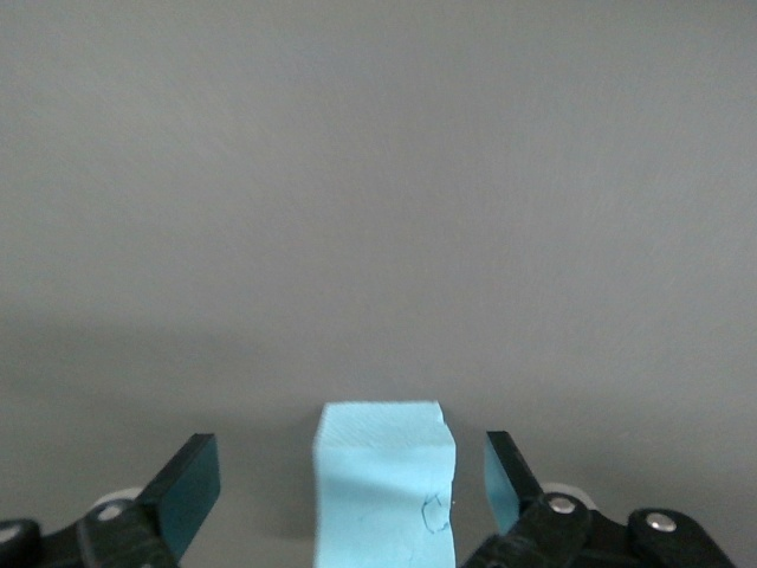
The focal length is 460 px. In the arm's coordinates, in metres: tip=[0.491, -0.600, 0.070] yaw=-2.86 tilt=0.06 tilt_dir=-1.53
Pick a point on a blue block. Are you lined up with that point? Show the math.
Blue block: at (382, 454)
Where the gripper would land: (360, 410)
Offset right in the picture ≈ 0.010 m
Offset up in the picture ≈ -0.011 m
Picture right, in the arm's axes = (cos(yaw), sin(yaw)) = (cos(-2.86), sin(-2.86)) = (-0.961, -0.278)
Picture up, in the arm's axes = (-sin(yaw), cos(yaw)) = (0.278, -0.961)
Move = offset right · picture right + offset up · picture up = 0.010 · (-0.961, -0.278) + (-0.011) · (0.278, -0.961) = (-0.013, 0.008) m
Goal = tip + move = (0.491, -0.600) + (-0.013, 0.008) = (0.478, -0.592) m
Distance to move = √((-0.013)² + 0.008²) = 0.015 m
Lined up (within 0.02 m)? 0.015 < 0.02, so yes
